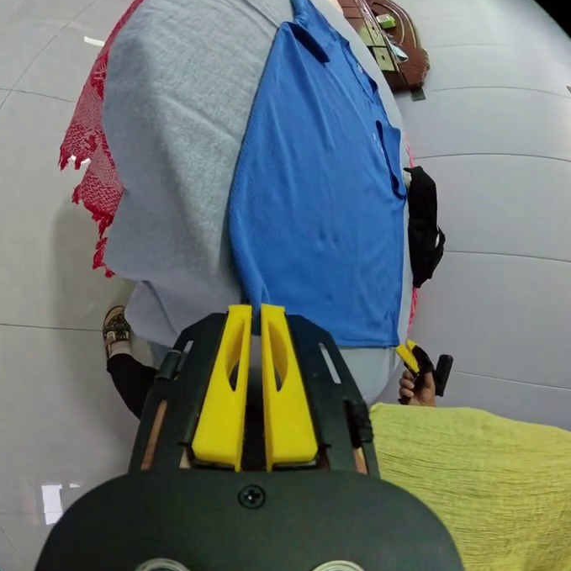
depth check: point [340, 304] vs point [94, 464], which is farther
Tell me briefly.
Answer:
For point [340, 304] versus point [94, 464], the deeper object is point [94, 464].
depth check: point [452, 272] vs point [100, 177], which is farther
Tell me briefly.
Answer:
For point [452, 272] versus point [100, 177], the deeper object is point [452, 272].
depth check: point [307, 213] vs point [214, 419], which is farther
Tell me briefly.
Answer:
For point [307, 213] versus point [214, 419], the deeper object is point [307, 213].
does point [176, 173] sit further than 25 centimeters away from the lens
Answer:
nope
